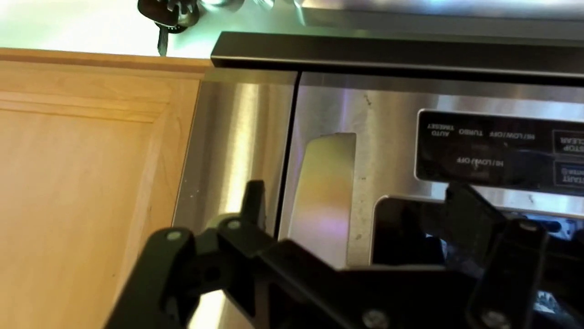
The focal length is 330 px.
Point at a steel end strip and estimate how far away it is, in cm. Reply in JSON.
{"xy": [228, 151], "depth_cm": 24.0}
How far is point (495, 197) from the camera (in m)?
0.203
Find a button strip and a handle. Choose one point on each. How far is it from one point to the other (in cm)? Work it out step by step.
Button strip: pixel (492, 148), depth ≈ 21.1 cm
Handle: pixel (325, 196), depth ≈ 20.2 cm
Offset across the image ≈ 11.1 cm
Depth offset = 21.1 − 20.2 = 0.9 cm
Distance = √(offset across the image² + depth offset²) = √(11.1² + 0.9²) = 11.1 cm
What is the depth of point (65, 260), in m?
0.327
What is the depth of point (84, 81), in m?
0.356
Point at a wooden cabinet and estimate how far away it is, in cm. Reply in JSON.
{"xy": [82, 183], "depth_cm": 34.4}
